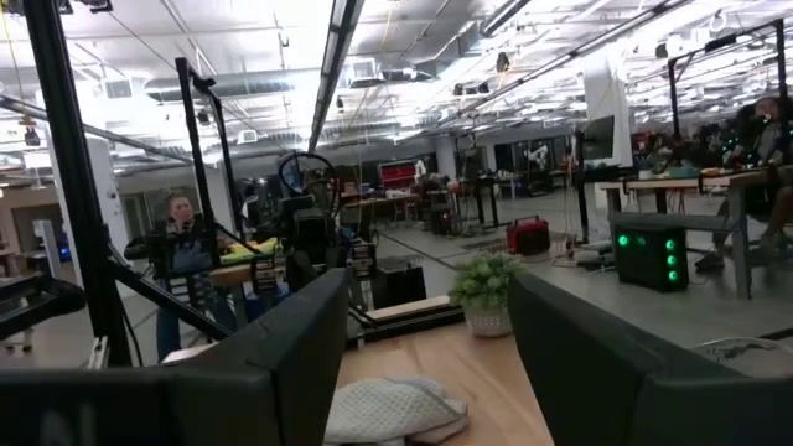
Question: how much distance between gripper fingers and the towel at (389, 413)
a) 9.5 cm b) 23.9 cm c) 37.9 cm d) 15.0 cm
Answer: c) 37.9 cm

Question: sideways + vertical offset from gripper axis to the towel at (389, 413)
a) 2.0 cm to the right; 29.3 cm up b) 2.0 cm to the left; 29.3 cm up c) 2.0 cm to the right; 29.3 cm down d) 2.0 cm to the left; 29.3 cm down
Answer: d) 2.0 cm to the left; 29.3 cm down

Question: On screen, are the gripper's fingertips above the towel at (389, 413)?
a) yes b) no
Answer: a) yes

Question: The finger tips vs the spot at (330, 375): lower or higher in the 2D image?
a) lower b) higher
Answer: b) higher

